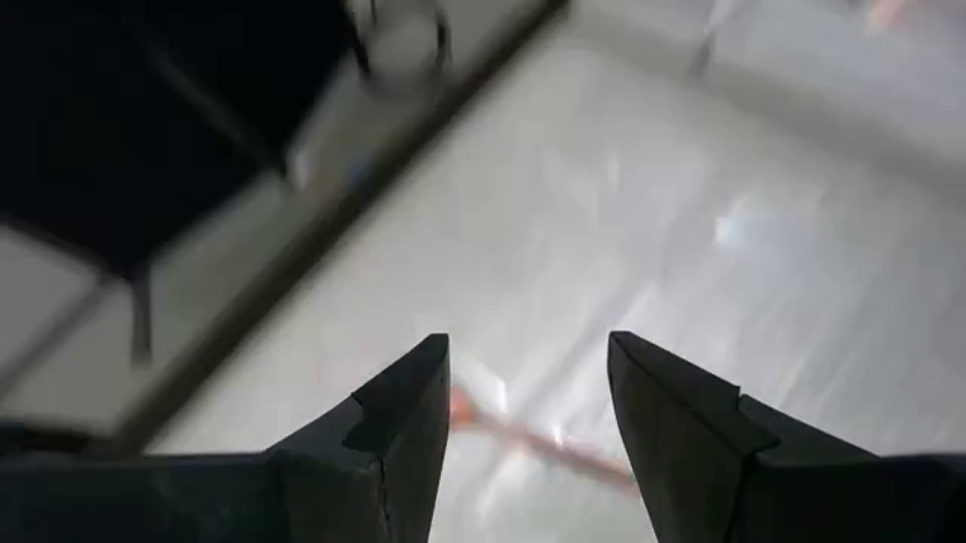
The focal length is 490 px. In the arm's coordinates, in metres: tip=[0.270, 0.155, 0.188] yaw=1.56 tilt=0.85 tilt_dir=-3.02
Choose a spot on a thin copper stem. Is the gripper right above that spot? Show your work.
Thin copper stem: pixel (536, 439)
Spot straight below the gripper: (556, 466)
Error right in the picture: about -0.010 m
Error up in the picture: about 0.015 m
Picture right, in the arm's axes = (cos(yaw), sin(yaw)) = (cos(1.56), sin(1.56)) = (0.011, 1.000)
Picture up, in the arm's axes = (-sin(yaw), cos(yaw)) = (-1.000, 0.011)
Move = error right * picture right + error up * picture up = -0.010 * (0.011, 1.000) + 0.015 * (-1.000, 0.011) = (-0.015, -0.010) m
Target = tip + move = (0.270, 0.155) + (-0.015, -0.010) = (0.255, 0.145) m
Length of the move = sqrt((-0.015)^2 + (-0.010)^2) = 0.018 m
Lined up (within 0.02 m)? 0.018 < 0.02, so yes
